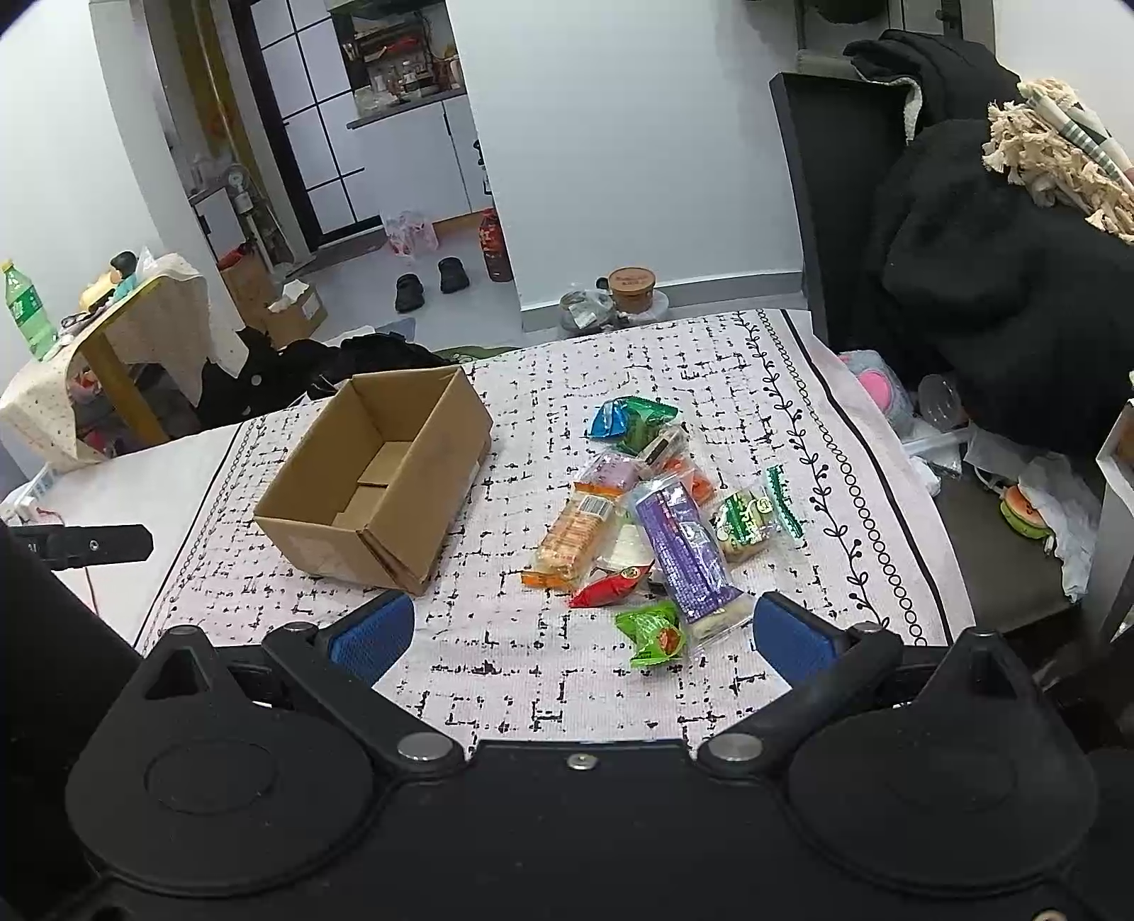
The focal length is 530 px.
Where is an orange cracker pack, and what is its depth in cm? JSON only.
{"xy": [574, 530], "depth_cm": 43.3}
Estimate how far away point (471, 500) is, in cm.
51.3
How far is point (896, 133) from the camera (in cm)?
44.2
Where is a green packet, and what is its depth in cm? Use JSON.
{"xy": [655, 630], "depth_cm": 34.5}
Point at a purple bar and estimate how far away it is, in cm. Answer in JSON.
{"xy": [684, 546], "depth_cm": 36.9}
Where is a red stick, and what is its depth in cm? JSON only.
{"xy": [609, 584], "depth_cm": 37.9}
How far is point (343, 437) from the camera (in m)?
0.541
